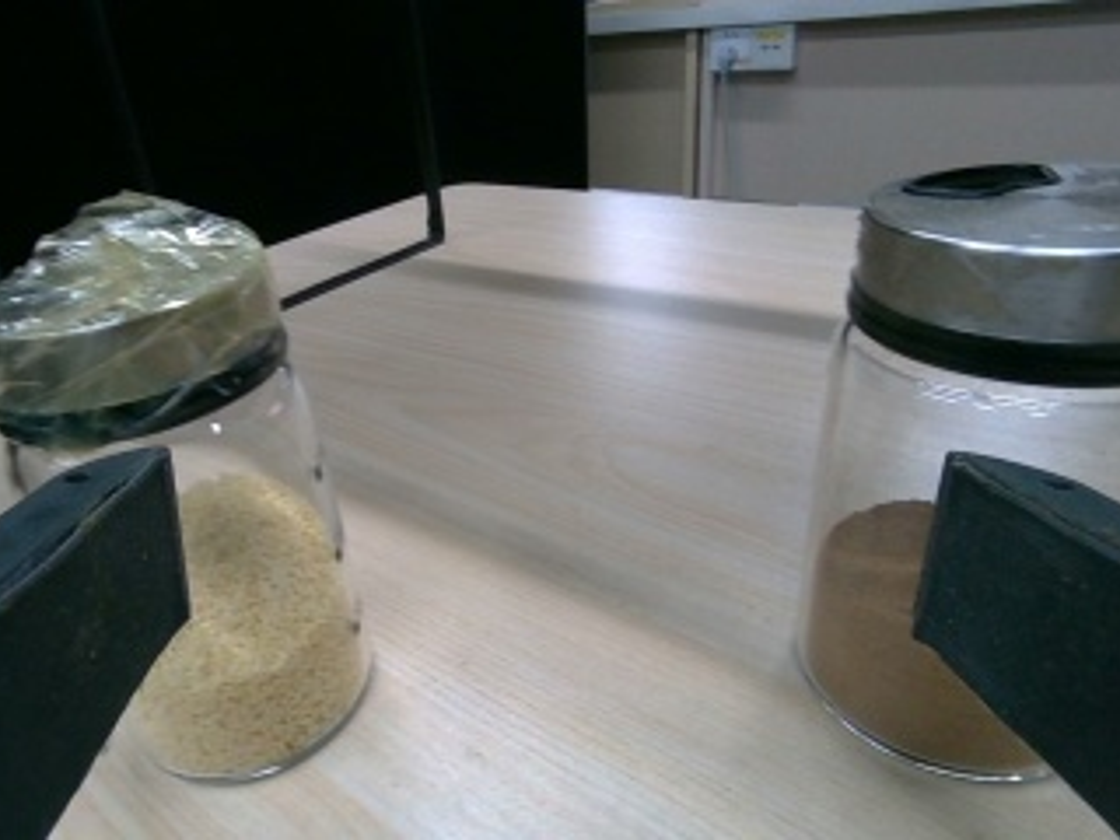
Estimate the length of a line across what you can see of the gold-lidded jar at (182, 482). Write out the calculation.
True size: about 12.2 cm
Edge pixels: (81, 212), (289, 766)
Apparent size = sqrt((289 - 81)^2 + (766 - 212)^2) = 592 px
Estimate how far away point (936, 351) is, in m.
0.12
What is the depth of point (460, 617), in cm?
20.6
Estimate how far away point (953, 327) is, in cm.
11.6
